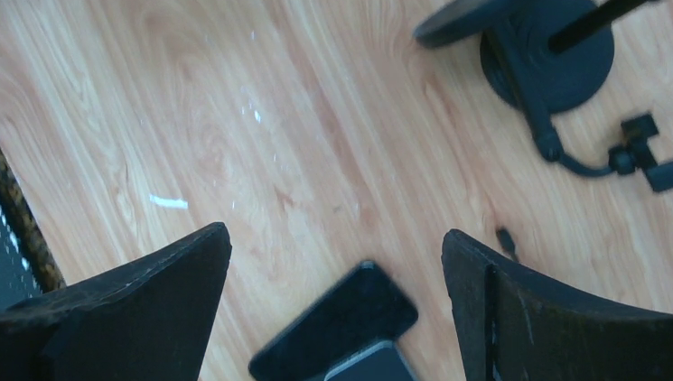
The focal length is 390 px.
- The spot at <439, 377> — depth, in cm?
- 34.3 cm.
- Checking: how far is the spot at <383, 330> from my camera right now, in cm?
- 33.3 cm.
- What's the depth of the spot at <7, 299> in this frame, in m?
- 0.343 m.
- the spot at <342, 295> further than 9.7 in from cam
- Yes.
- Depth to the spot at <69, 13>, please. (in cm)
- 33.5 cm.
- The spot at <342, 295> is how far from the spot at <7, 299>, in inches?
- 11.4 in.
